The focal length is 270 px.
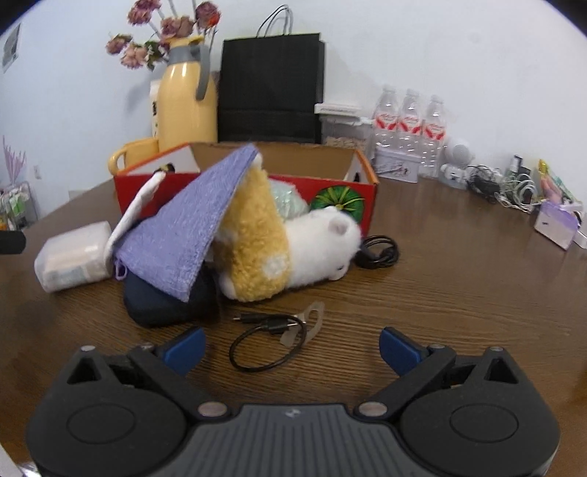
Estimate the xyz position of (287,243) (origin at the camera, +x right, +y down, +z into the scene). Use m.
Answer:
(-0.005, -0.016, 0.201)

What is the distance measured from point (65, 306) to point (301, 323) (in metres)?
0.220

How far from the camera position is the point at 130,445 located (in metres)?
0.038

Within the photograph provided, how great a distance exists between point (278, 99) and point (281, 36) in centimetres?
16.8

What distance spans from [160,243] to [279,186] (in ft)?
0.390

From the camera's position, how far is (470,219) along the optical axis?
0.411m

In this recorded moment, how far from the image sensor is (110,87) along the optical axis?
0.692m

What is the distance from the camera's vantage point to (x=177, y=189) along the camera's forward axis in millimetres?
289

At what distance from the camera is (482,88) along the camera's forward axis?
484 millimetres

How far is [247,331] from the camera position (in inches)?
7.27

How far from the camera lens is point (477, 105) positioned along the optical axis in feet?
1.696

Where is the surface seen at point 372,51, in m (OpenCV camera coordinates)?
(0.202, -0.549, 0.521)

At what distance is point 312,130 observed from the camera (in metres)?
0.574

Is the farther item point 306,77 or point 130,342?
point 306,77

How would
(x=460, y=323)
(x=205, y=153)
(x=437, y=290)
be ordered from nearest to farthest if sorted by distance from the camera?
(x=460, y=323)
(x=437, y=290)
(x=205, y=153)

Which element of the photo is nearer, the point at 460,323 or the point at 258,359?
the point at 258,359

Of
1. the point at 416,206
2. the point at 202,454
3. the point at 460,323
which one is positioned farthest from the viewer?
the point at 416,206

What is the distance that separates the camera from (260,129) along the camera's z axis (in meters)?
0.601

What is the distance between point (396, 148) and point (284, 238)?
21.76 inches

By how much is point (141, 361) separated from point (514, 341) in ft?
0.890

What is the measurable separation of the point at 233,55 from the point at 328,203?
54.0 cm

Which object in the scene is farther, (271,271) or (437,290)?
(437,290)

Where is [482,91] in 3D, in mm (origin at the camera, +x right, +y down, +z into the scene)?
(507, -465, 491)
